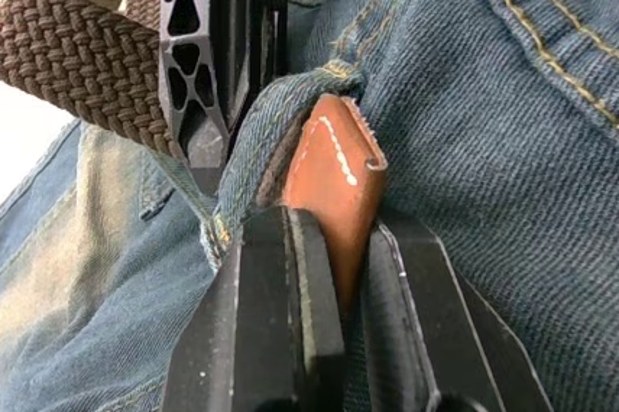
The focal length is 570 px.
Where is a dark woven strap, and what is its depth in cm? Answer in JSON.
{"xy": [67, 51], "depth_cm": 15.8}
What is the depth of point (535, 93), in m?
0.096
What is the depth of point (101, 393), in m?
0.167
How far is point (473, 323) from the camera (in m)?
0.065
